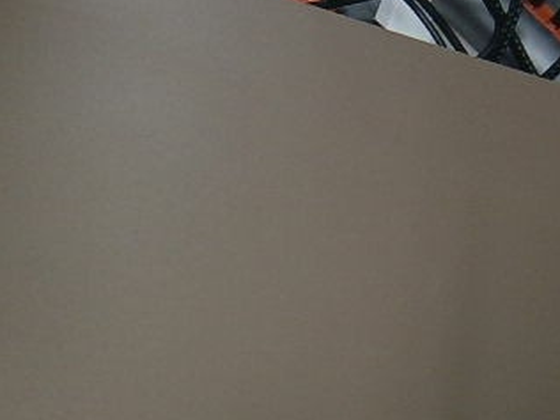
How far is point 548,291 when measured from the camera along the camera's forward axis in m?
0.288

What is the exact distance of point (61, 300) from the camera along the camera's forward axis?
256mm

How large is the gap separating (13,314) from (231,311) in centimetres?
6.5

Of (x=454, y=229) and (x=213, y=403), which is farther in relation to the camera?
(x=454, y=229)

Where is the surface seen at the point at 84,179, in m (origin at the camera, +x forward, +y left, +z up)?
(0.277, 0.064, 0.009)

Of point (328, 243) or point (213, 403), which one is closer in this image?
point (213, 403)

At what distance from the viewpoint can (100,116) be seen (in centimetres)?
28.9

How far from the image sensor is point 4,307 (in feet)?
0.827

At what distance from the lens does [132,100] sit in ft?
0.965

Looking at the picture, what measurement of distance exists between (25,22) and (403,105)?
0.451 feet

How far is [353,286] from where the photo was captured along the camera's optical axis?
27.6 centimetres

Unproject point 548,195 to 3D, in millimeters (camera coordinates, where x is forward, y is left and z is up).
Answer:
(307, -101, 6)

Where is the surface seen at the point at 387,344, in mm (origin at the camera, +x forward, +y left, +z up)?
(268, -35, -44)

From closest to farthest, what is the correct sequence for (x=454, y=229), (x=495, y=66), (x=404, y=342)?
(x=404, y=342), (x=454, y=229), (x=495, y=66)

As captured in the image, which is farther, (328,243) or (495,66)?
(495,66)

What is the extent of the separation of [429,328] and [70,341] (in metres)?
0.116

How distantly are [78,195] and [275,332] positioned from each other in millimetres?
78

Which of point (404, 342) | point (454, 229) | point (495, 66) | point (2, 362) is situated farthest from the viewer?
point (495, 66)

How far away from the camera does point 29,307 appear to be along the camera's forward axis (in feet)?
0.831

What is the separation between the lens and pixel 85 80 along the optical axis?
0.966ft

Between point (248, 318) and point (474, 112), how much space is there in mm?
124

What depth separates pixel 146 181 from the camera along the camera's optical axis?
28.1 cm

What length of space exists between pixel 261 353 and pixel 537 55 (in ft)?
0.736
